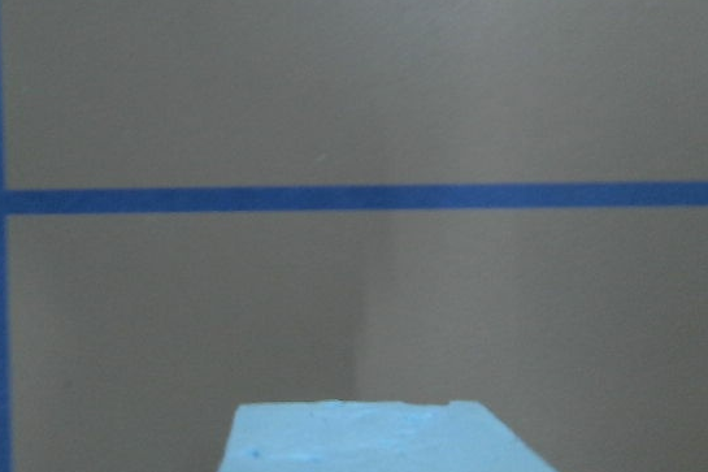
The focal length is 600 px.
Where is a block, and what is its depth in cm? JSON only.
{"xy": [318, 460], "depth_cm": 11.8}
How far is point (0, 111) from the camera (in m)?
0.22
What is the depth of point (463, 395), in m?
0.22
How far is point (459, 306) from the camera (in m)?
0.22
